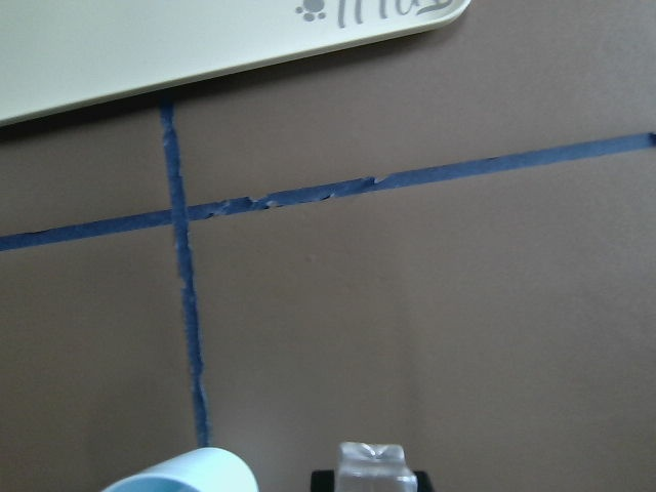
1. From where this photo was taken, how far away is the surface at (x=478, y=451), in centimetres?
27.7 centimetres
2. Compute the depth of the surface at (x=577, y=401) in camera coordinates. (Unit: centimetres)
27.8 centimetres
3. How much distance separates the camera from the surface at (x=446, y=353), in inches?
11.2 inches
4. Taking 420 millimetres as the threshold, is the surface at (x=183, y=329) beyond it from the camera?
Nope
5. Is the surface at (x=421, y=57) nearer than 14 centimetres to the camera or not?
Nope
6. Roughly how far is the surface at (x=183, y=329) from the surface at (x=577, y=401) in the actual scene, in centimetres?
24.1 centimetres
